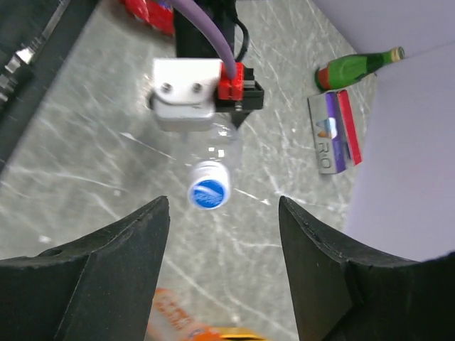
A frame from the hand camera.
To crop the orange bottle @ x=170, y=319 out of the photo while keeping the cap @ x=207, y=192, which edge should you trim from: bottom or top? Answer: bottom
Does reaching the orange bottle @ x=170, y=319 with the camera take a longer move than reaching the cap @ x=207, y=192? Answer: yes
